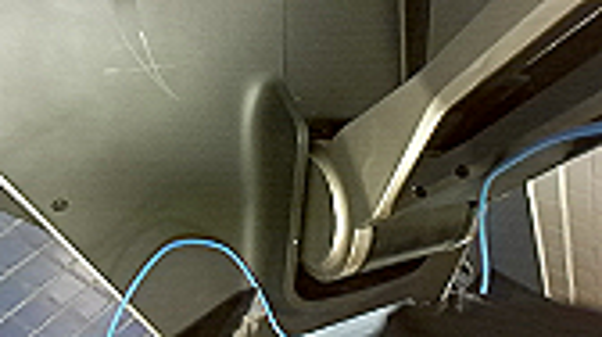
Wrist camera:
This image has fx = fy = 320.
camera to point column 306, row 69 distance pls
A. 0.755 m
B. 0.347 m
B
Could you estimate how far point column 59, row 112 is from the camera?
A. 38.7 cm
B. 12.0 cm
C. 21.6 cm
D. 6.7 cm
C
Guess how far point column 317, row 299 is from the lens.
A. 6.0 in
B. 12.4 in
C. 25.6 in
B
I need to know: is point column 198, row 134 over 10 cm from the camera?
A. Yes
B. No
A
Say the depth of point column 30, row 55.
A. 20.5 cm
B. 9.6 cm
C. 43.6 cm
A
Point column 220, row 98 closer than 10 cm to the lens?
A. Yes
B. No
B
